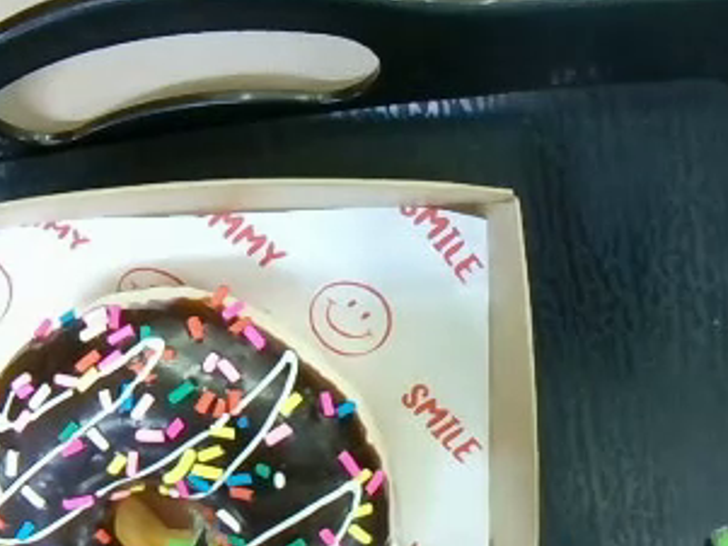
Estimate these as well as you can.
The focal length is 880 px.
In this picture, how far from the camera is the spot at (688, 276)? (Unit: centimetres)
17.7 centimetres from the camera.

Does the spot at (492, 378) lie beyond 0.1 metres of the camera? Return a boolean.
true

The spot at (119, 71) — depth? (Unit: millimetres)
Close to 180 millimetres.

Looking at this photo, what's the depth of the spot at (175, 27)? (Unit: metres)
The camera is 0.150 metres from the spot at (175, 27).

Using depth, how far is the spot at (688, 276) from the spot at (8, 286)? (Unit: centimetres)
Approximately 14.9 centimetres.

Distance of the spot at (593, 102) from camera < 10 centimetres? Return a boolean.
false

